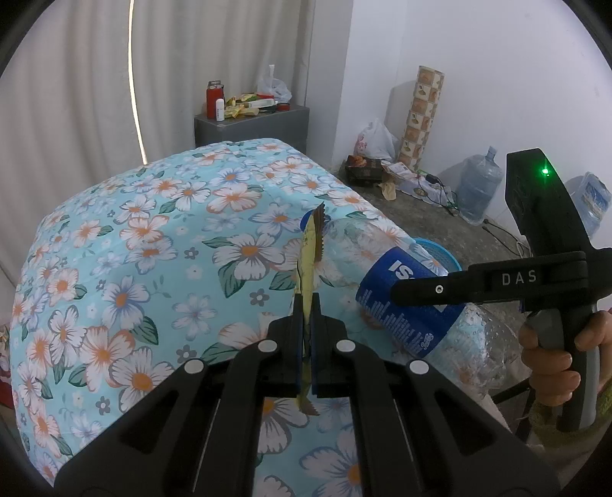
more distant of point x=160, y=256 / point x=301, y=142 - point x=301, y=142
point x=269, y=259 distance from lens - 9.5 inches
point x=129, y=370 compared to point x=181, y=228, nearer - point x=129, y=370
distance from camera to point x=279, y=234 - 10.5 inches
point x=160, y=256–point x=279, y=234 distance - 5.6 inches
